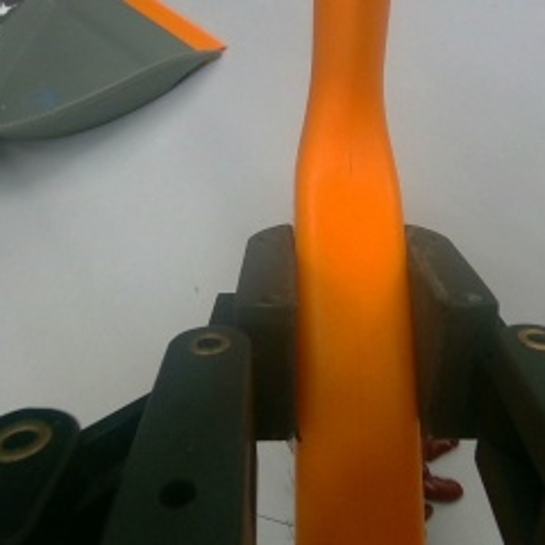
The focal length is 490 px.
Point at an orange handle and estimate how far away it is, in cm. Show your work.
Position in the image: (357, 455)
Endpoints: (298, 272), (405, 272)
Apparent span = 405 - 298 = 107 px
Actual span: about 1.9 cm
Distance from the camera = focal length * actual span / apparent span = 490 * 1.9 / 107 = 8.7 cm
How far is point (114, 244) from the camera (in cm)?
24.0
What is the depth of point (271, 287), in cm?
8.3
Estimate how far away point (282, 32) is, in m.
0.279
